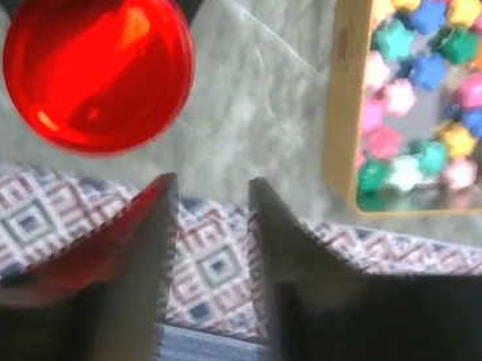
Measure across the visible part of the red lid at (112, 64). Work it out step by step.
Physical size ≈ 6.3 cm
Edge pixels: (9, 92), (191, 43)
Size in the image = √((191 - 9)² + (92 - 43)²) = 188 px
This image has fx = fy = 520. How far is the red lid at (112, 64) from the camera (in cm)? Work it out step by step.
Distance from the camera = focal length · physical size / size in the image = 520 · 6.3 / 188 = 17.4 cm
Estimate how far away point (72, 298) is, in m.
0.063
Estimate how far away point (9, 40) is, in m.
0.168
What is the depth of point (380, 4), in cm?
30.3
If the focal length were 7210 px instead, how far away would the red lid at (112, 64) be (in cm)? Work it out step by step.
Distance from the camera = focal length · physical size / size in the image = 7210 · 6.3 / 188 = 241.6 cm
